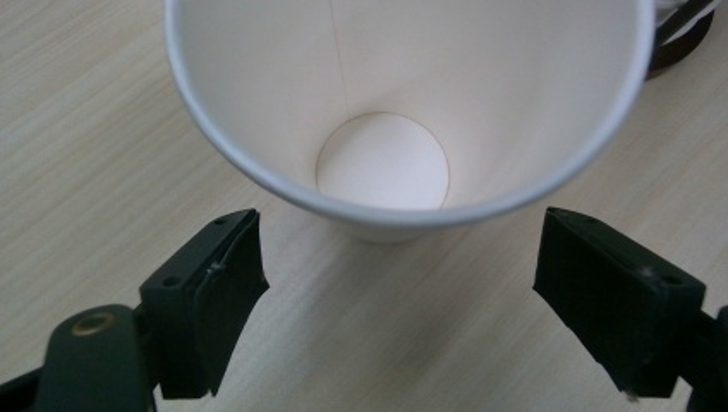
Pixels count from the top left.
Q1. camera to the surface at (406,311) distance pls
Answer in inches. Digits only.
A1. 6.1

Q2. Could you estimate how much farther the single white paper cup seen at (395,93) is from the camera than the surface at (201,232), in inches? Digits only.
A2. 3.2

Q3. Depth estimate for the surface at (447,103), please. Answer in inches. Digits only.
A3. 6.0

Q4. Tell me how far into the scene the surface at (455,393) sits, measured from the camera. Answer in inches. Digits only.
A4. 5.8

